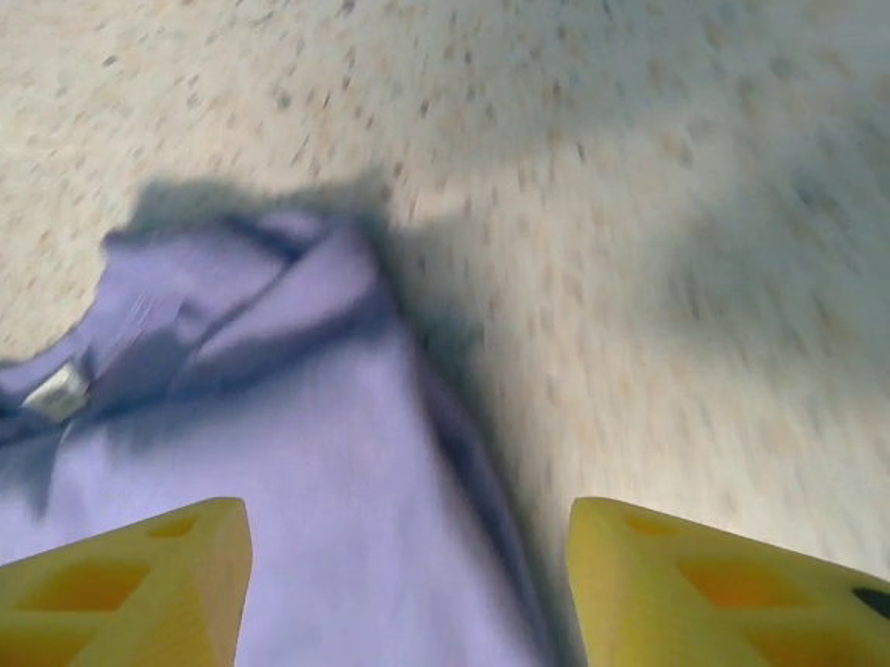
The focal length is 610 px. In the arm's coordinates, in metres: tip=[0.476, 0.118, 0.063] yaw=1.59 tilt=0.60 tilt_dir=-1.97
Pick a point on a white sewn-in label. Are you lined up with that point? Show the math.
White sewn-in label: pixel (59, 397)
Where the gripper would land if it went straight down: (523, 417)
Offset right in the picture: about -0.193 m
Offset up in the picture: about -0.034 m (measured parallel to the ground, though from here the point appears above the landing spot)
Picture right, in the arm's axes = (cos(yaw), sin(yaw)) = (cos(1.59), sin(1.59)) = (-0.019, 1.000)
Picture up, in the arm's axes = (-sin(yaw), cos(yaw)) = (-1.000, -0.019)
Move = offset right * picture right + offset up * picture up = -0.193 * (-0.019, 1.000) + (-0.034) * (-1.000, -0.019) = (0.038, -0.192) m
New position = tip + move = (0.476, 0.118) + (0.038, -0.192) = (0.514, -0.074) m
Distance to move = sqrt(0.038^2 + (-0.192)^2) = 0.196 m
Lined up (within 0.02 m)? 0.196 >= 0.02, so no
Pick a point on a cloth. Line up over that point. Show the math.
Cloth: pixel (253, 369)
Where the gripper would land if it went straight down: (523, 417)
Offset right in the picture: about -0.067 m
Offset up in the picture: about 0.003 m
Picture right, in the arm's axes = (cos(yaw), sin(yaw)) = (cos(1.59), sin(1.59)) = (-0.019, 1.000)
Picture up, in the arm's axes = (-sin(yaw), cos(yaw)) = (-1.000, -0.019)
Move = offset right * picture right + offset up * picture up = -0.067 * (-0.019, 1.000) + 0.003 * (-1.000, -0.019) = (-0.002, -0.067) m
New position = tip + move = (0.476, 0.118) + (-0.002, -0.067) = (0.474, 0.051) m
Distance to move = sqrt((-0.002)^2 + (-0.067)^2) = 0.067 m
Already lined up (within 0.02 m)? 0.067 >= 0.02, so no
